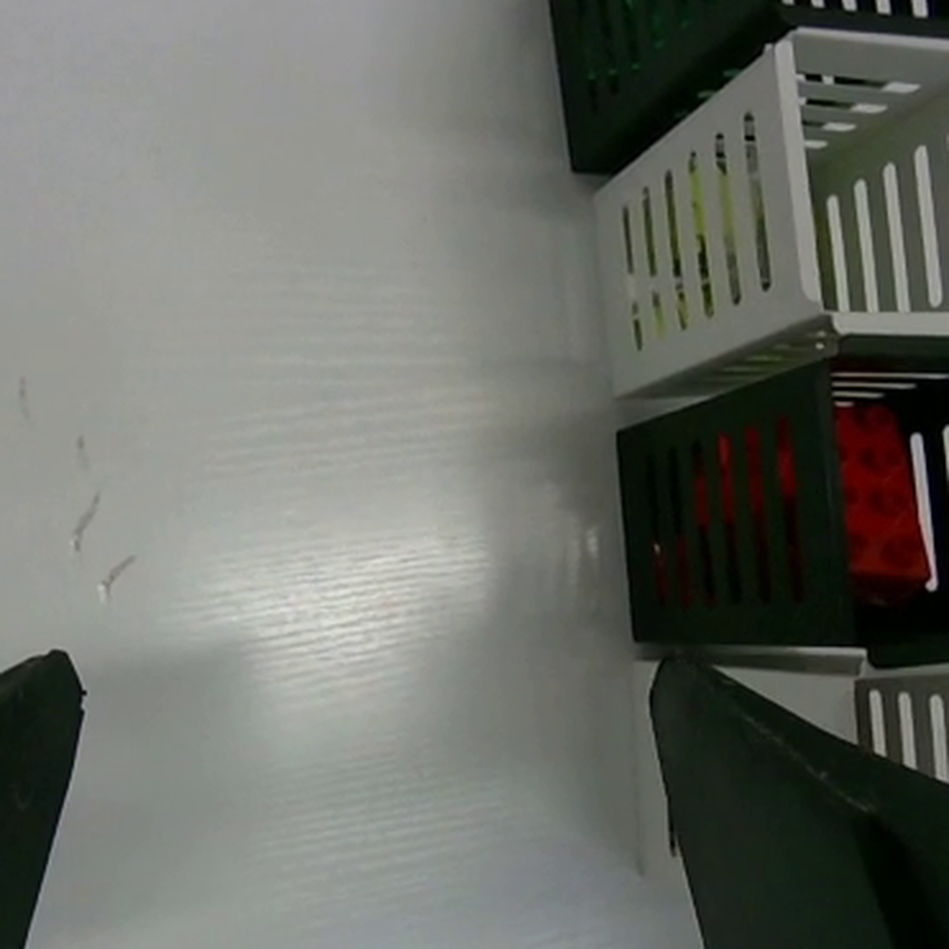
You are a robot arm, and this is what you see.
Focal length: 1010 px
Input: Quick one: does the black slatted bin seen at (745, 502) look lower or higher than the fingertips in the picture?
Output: higher
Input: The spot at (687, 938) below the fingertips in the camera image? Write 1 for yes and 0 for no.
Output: 1
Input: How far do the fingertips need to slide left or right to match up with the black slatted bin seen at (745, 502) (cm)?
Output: 10.4 centimetres right
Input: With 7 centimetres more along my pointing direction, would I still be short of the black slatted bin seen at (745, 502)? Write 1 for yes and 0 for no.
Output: 1
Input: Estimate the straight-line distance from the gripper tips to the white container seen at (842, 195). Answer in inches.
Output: approximately 11.2 inches
